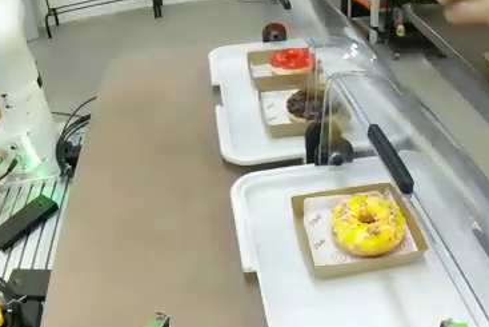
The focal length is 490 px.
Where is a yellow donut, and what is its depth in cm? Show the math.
Position in the image: (369, 226)
Endpoints: (332, 226), (404, 226)
Span in pixels = 404 − 332 = 72 px
Physical span ≈ 9.0 cm
Distance = focal length × physical span / span in pixels = 490 × 9.0 / 72 = 61.2 cm
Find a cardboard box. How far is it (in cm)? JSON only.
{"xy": [393, 259], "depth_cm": 56.6}
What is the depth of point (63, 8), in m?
3.729
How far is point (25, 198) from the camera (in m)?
0.940
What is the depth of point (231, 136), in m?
0.801
